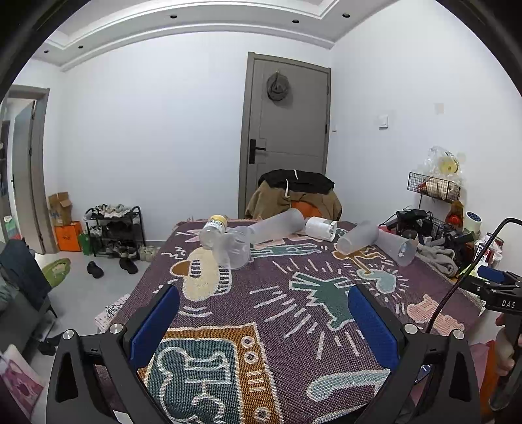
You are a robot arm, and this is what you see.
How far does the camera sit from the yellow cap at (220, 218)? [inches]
approx. 23.9 in
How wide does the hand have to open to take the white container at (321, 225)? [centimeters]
approx. 7.0 cm
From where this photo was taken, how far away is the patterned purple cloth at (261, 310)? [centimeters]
approx. 33.0 cm
